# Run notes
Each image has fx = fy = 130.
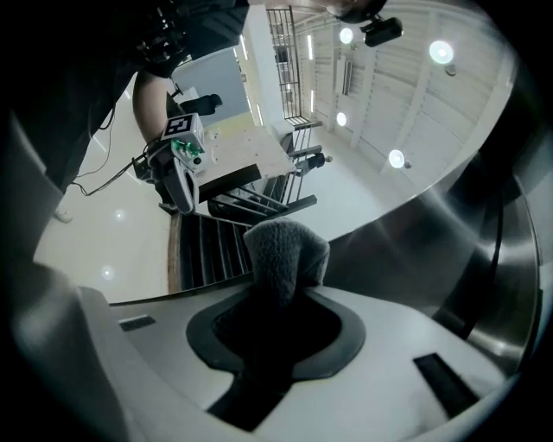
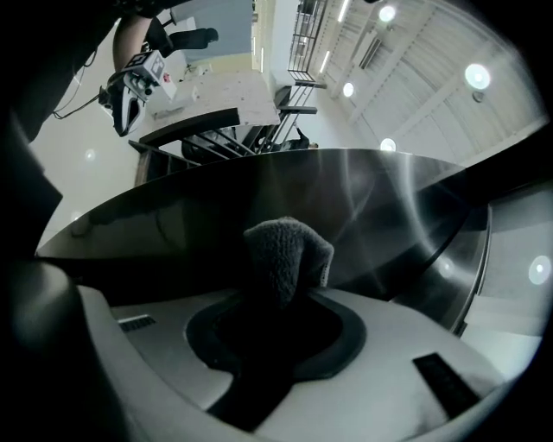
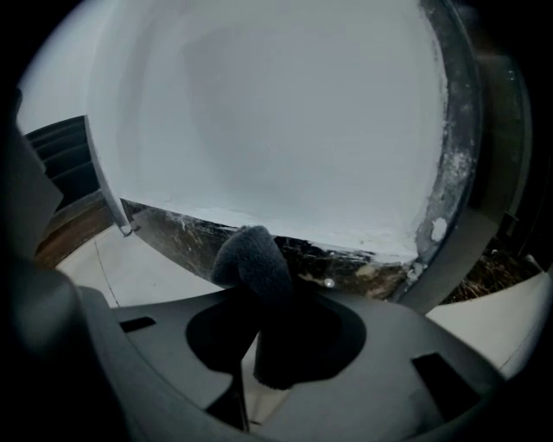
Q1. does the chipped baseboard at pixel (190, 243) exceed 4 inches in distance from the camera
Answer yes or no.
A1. yes

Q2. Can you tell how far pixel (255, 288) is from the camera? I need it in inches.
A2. 3.3

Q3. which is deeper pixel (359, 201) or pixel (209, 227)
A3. pixel (209, 227)

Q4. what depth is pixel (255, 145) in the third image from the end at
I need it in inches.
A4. 81.7

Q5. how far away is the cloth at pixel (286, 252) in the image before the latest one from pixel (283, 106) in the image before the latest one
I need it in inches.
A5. 142.3

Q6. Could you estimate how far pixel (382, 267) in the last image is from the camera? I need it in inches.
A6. 3.3

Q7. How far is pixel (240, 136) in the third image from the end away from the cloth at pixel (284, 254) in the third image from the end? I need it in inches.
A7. 113.6

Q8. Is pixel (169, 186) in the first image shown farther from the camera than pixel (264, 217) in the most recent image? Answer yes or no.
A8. yes

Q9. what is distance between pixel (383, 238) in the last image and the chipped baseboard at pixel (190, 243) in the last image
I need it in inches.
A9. 8.2

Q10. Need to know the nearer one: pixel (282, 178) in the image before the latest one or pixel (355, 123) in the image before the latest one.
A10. pixel (282, 178) in the image before the latest one

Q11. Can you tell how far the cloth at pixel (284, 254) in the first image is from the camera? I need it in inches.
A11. 3.3

